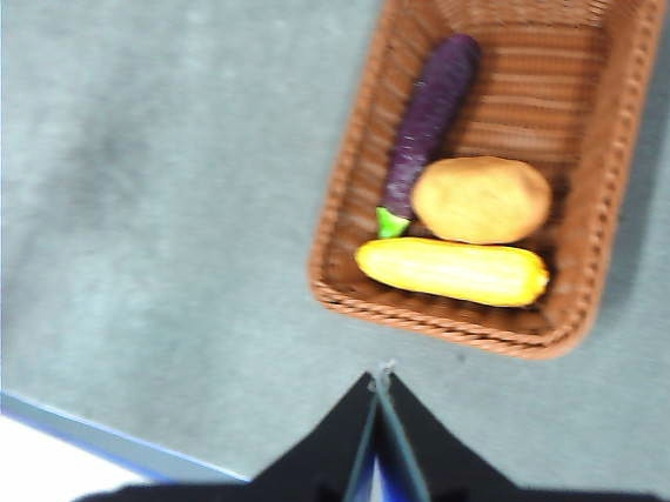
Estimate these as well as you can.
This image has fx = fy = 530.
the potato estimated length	93 millimetres
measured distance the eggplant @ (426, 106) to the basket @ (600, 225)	151 millimetres
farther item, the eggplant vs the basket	the eggplant
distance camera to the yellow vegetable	350 millimetres
